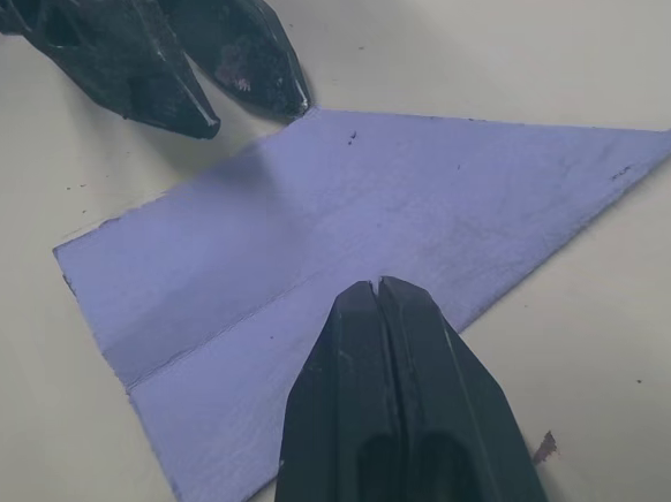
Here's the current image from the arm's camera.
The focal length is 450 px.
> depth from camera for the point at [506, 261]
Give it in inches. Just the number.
3.8
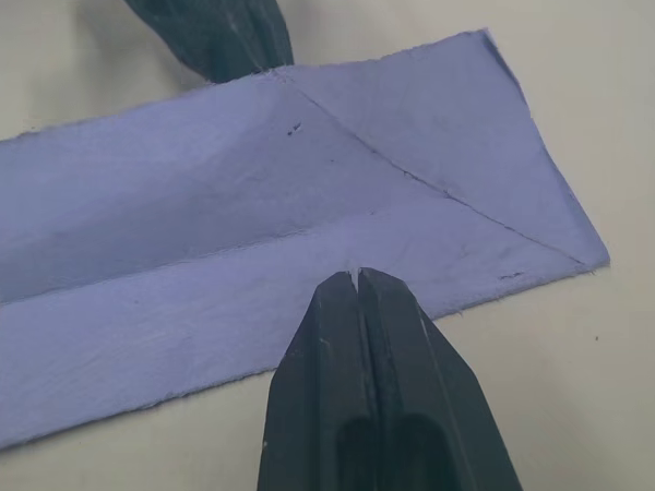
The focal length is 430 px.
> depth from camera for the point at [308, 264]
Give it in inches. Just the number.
4.1
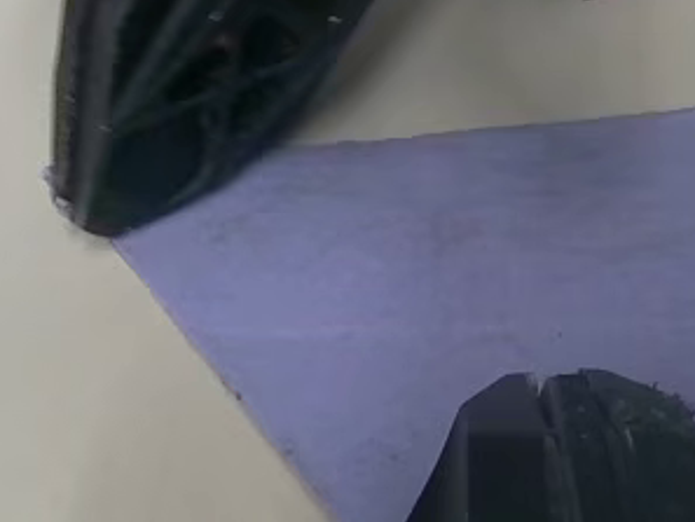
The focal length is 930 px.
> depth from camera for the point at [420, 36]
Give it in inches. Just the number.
5.1
